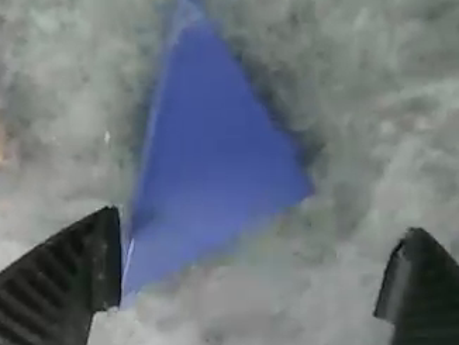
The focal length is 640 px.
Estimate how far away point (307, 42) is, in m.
0.119
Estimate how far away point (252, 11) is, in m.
0.118
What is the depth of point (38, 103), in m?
0.127
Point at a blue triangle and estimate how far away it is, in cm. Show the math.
Position in the image: (207, 147)
Edge pixels: (145, 138), (305, 171)
Apparent span = sqrt((305 - 145)^2 + (171 - 138)^2) = 163 px
Real span: about 3.2 cm
Depth = focal length * real span / apparent span = 640 * 3.2 / 163 = 12.6 cm
